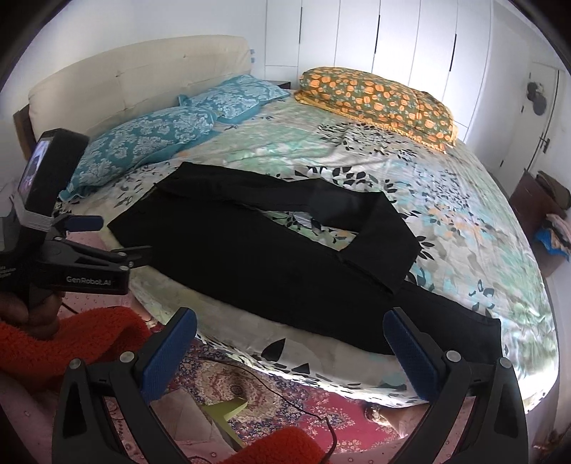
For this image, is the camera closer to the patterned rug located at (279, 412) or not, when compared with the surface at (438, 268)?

nope

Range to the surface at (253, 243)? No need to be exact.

Depth: 42 cm.

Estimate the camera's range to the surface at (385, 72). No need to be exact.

The camera is 154 cm from the surface at (385, 72).

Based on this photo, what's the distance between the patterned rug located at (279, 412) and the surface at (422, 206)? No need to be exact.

Best guess: 78 cm.

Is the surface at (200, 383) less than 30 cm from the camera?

nope

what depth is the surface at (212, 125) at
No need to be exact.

Roughly 85 cm from the viewpoint.

